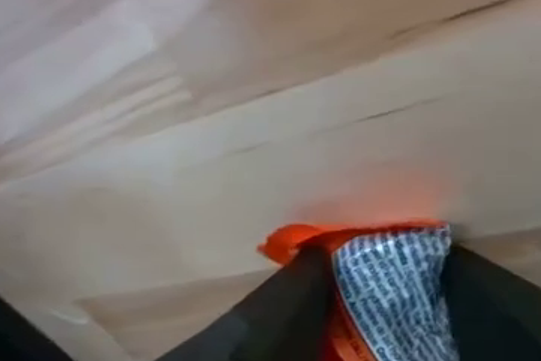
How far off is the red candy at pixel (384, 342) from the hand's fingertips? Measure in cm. 1.7
